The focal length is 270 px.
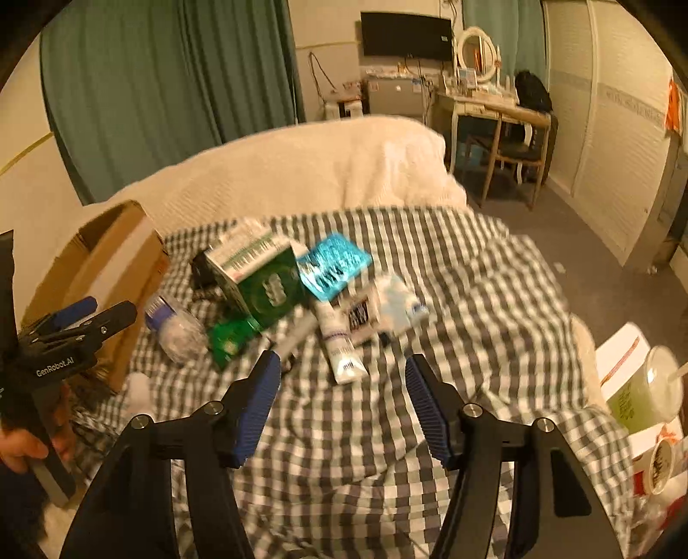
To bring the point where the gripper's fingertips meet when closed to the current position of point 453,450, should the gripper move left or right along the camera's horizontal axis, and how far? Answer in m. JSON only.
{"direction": "right", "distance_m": 0.030}

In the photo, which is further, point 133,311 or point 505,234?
point 505,234

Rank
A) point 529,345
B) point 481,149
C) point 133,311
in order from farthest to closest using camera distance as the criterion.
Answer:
point 481,149 → point 529,345 → point 133,311

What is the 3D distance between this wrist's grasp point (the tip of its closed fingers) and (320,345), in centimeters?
16.9

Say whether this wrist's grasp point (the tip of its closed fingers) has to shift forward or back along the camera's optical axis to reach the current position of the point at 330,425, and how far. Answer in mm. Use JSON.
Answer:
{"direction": "forward", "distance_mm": 90}

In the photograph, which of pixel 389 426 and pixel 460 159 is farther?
pixel 460 159

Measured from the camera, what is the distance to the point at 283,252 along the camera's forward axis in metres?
0.27

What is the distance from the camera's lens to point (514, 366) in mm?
187

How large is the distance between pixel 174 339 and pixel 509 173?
8.739 ft

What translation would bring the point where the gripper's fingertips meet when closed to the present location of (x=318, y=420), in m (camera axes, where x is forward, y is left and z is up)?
(0.094, 0.024, -0.086)

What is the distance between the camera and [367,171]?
48.6 cm

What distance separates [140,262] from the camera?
1.076ft

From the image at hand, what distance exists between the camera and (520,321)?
0.694ft

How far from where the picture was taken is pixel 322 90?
5.751ft

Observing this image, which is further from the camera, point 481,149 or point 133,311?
point 481,149

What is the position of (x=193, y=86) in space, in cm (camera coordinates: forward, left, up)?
(153.8, 131.0, 176.5)

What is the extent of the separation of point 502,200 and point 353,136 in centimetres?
161.8

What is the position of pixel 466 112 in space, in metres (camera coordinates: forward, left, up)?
(1.451, -0.883, 1.266)

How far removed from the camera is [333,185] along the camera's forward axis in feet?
1.59

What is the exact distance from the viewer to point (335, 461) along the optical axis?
0.627ft

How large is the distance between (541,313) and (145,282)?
0.53 meters

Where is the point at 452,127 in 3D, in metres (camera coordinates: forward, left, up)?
(1.588, -0.804, 1.185)

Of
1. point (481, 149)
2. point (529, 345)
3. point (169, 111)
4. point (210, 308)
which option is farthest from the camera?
point (481, 149)

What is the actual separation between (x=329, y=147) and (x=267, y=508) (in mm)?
632

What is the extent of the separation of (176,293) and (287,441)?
29.7 centimetres

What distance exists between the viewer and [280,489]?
0.592 ft

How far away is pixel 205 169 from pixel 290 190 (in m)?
0.27
